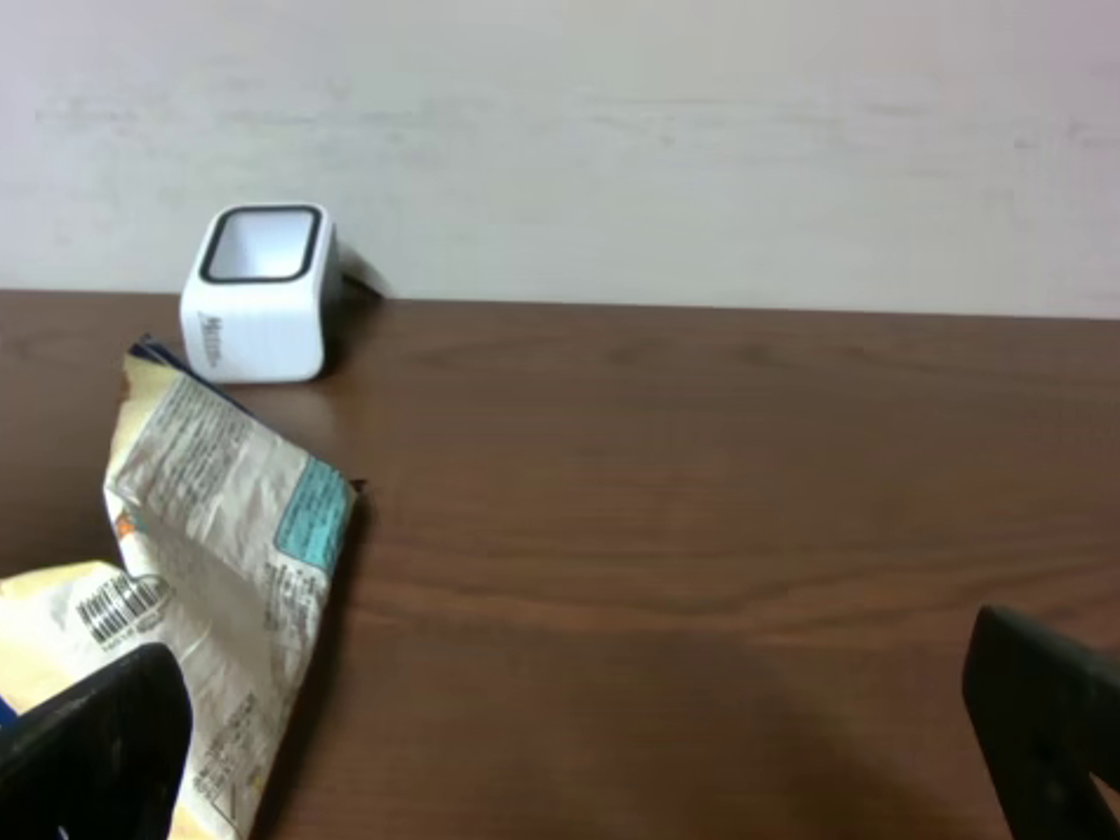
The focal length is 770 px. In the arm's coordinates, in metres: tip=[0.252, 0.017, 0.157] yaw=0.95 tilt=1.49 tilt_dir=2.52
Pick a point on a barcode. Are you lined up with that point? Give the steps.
Barcode: at (107, 608)
Spot straight below the gripper: below the image
Gap right in the image: about -0.123 m
Gap up in the image: about 0.091 m
Image right, in the arm's axes = (cos(yaw), sin(yaw)) = (cos(0.95), sin(0.95)) = (0.582, 0.813)
Image up, in the arm's axes = (-sin(yaw), cos(yaw)) = (-0.813, 0.582)
Move = gap right * image right + gap up * image up = -0.123 * (0.582, 0.813) + 0.091 * (-0.813, 0.582) = (-0.146, -0.047) m
Goal = tip + move = (0.252, 0.017) + (-0.146, -0.047) = (0.106, -0.030) m
Distance to move = sqrt((-0.146)^2 + (-0.047)^2) = 0.153 m
Lined up (within 0.02 m)? 0.153 >= 0.02, so no
